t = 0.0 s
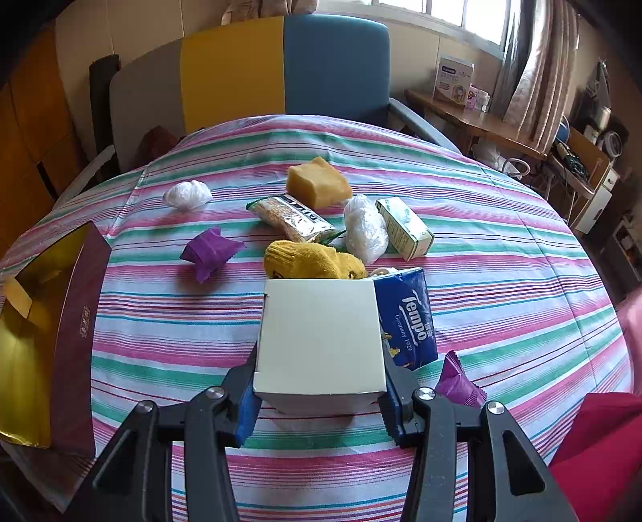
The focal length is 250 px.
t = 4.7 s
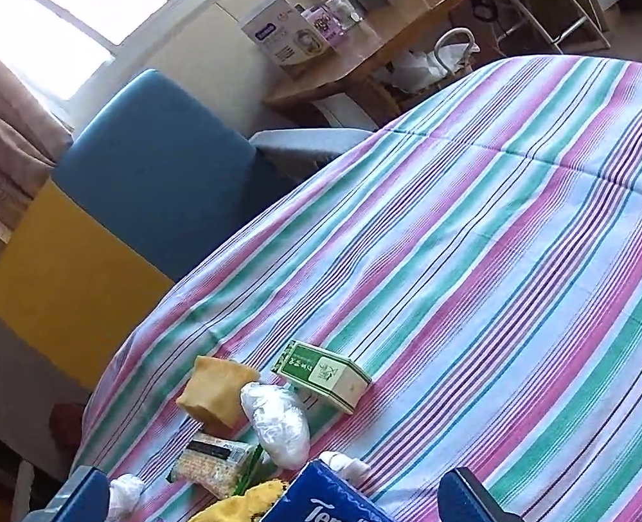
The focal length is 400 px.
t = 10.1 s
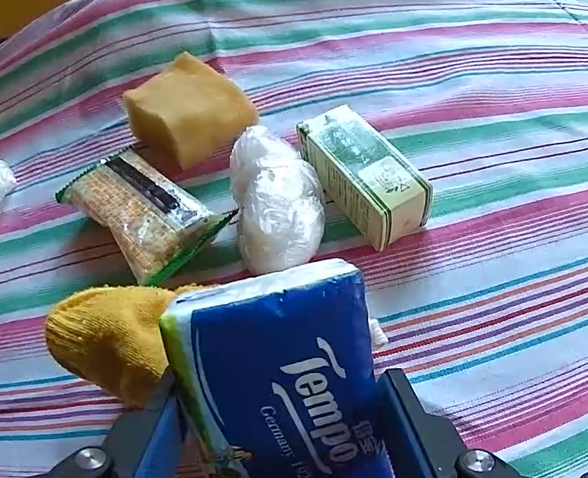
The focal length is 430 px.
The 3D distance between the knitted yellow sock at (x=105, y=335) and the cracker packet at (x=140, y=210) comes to 9 cm.
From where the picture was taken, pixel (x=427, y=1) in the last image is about 32 cm away.
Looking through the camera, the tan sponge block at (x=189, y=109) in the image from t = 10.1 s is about 24 cm away.
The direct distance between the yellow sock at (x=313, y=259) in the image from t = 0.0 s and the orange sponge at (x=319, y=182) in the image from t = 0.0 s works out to 14 cm.
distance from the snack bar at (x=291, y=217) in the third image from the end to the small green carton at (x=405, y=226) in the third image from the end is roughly 12 cm
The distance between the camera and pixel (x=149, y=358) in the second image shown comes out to 43 cm.
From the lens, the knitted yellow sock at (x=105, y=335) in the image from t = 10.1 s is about 14 cm away.
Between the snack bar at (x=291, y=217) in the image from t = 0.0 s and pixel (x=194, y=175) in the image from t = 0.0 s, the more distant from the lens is pixel (x=194, y=175) in the image from t = 0.0 s.
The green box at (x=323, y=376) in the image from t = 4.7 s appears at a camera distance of 26 cm.
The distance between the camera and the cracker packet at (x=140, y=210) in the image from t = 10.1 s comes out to 21 cm.
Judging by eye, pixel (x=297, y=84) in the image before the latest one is 98 cm from the camera.
